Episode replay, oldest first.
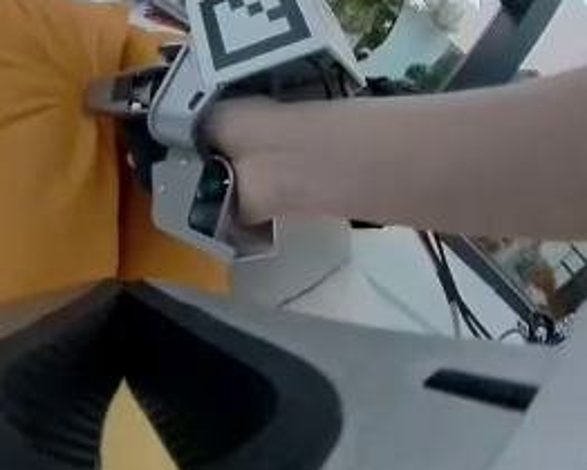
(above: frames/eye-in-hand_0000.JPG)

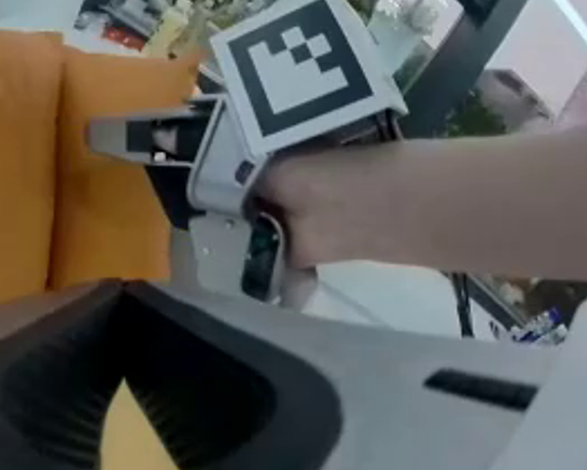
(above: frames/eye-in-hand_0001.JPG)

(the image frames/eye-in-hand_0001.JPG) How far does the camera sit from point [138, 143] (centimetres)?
18cm
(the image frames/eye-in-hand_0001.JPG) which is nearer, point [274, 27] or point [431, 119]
point [274, 27]
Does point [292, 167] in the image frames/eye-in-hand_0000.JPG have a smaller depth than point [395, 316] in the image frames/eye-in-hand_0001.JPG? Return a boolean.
true
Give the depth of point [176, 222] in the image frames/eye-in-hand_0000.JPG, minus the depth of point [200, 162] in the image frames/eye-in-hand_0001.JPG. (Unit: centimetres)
3cm
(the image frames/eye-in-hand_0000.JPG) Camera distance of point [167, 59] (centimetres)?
18cm
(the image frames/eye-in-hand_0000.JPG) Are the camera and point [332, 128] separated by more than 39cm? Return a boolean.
false
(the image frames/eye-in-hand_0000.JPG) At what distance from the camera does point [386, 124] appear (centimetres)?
17cm
